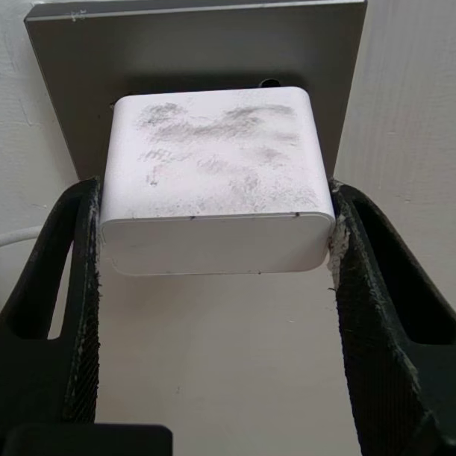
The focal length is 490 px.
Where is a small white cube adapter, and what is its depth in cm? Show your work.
Location: (216, 180)
Opposite edges: (103, 189), (325, 177)
Apparent span = √((325 − 103)² + (189 − 177)²) = 222 px
Actual span ≈ 5.5 cm
Distance from the camera = focal length × actual span / apparent span = 490 × 5.5 / 222 = 12.1 cm
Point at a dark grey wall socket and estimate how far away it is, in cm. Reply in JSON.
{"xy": [193, 39], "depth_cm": 12.7}
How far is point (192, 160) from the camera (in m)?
0.12
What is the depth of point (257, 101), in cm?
13.1
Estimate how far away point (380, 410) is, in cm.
9.0
